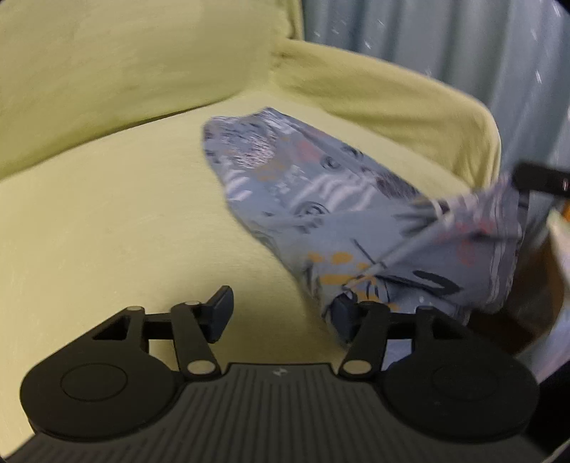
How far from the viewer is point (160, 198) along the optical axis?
25.6 cm

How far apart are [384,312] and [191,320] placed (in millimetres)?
71

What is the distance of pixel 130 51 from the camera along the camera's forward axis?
0.900 ft

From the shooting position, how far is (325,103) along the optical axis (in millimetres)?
595

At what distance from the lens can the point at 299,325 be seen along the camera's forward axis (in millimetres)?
180

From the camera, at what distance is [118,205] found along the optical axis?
0.782 feet

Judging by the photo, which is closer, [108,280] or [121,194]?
[108,280]

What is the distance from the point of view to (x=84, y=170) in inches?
10.76

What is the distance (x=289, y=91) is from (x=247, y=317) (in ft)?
2.03

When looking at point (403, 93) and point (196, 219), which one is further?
point (403, 93)

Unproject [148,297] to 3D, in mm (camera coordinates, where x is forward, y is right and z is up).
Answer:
(175, -100, -48)

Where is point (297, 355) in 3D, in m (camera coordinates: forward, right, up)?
(0.162, 0.010, -0.081)

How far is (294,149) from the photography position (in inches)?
12.71

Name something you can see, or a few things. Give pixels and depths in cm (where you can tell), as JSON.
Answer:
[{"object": "blue curtain", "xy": [445, 43], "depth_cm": 46.3}, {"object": "blue-grey patterned garment", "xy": [321, 199], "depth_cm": 25.1}, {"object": "black bar", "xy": [542, 178]}, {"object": "green-covered sofa seat", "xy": [107, 221], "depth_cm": 22.0}]

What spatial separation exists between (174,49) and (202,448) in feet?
1.61

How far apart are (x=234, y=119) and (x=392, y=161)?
281 millimetres

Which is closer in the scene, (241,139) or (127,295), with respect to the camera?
(127,295)

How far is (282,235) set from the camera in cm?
21.1
